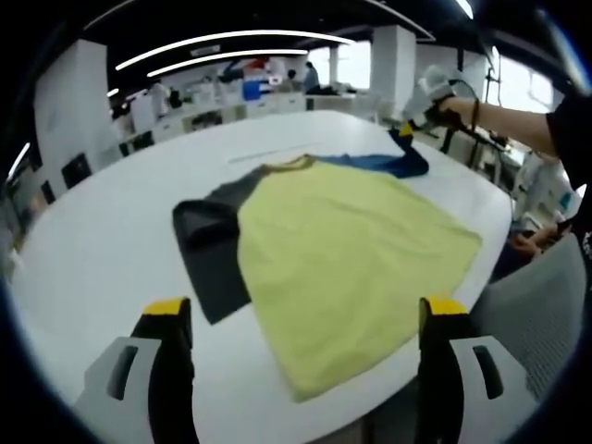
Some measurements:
Query: Which sits further from the lens, the spot at (276, 134) or the spot at (335, 376)?
Result: Farther: the spot at (276, 134)
Query: Give me the direct distance from the spot at (139, 158) to the spot at (276, 134).
Result: Around 67.4 cm, point to point.
Query: So how far away from us is the spot at (139, 158) in this picture?
Result: Close to 65.3 cm.
Query: I need to know which of the spot at (363, 314) and the spot at (308, 290) is farther from the camera.
Result: The spot at (308, 290) lies farther out.
Query: camera to the spot at (355, 364) distance pls
Result: 14.0 cm.
